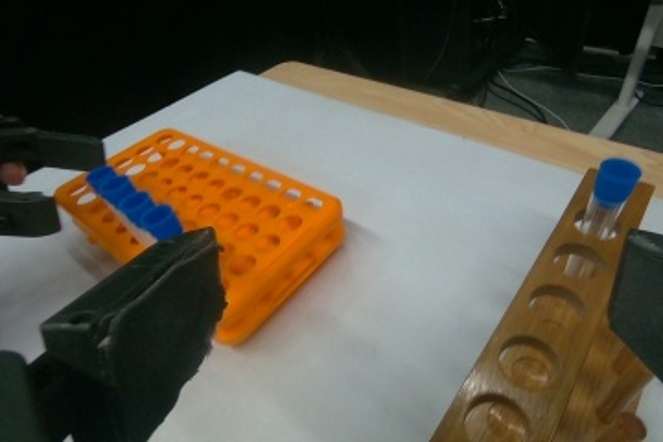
Would nudging the camera rightward bring the blue cap at [619, 175] closer to the middle of the view?

Yes.

Should someone behind the camera, looking the same way, grab the blue cap at [619, 175] with their left or right hand to avoid reaching across their body?

Right.

